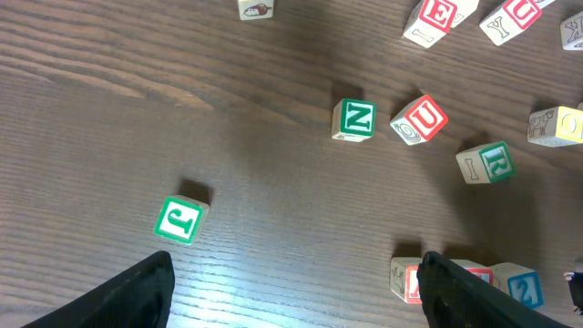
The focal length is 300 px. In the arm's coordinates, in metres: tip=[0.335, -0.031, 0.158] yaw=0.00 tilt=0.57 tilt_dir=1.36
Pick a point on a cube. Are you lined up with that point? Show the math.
Cube: pixel (355, 112)
Spot straight below the gripper: (267, 221)
Offset right in the picture ≈ 0.069 m
Offset up in the picture ≈ 0.091 m
Picture right, in the arm's axes = (cos(yaw), sin(yaw)) = (cos(0.00), sin(0.00)) = (1.000, 0.000)
Picture up, in the arm's axes = (-sin(yaw), cos(yaw)) = (0.000, 1.000)
Move = offset right * picture right + offset up * picture up = 0.069 * (1.000, 0.000) + 0.091 * (0.000, 1.000) = (0.069, 0.091) m
Target = tip + move = (0.335, -0.031) + (0.069, 0.091) = (0.404, 0.060) m
Distance to move = sqrt(0.069^2 + 0.091^2) = 0.114 m
Lined up (within 0.02 m)? 0.114 >= 0.02, so no
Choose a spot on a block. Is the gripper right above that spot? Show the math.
Block: pixel (420, 121)
Spot straight below the gripper: (267, 221)
Offset right in the picture ≈ 0.126 m
Offset up in the picture ≈ 0.086 m
Picture right, in the arm's axes = (cos(yaw), sin(yaw)) = (cos(0.00), sin(0.00)) = (1.000, 0.000)
Picture up, in the arm's axes = (-sin(yaw), cos(yaw)) = (0.000, 1.000)
Move = offset right * picture right + offset up * picture up = 0.126 * (1.000, 0.000) + 0.086 * (0.000, 1.000) = (0.126, 0.086) m
Target = tip + move = (0.335, -0.031) + (0.126, 0.086) = (0.461, 0.055) m
Distance to move = sqrt(0.126^2 + 0.086^2) = 0.153 m
Lined up (within 0.02 m)? 0.153 >= 0.02, so no
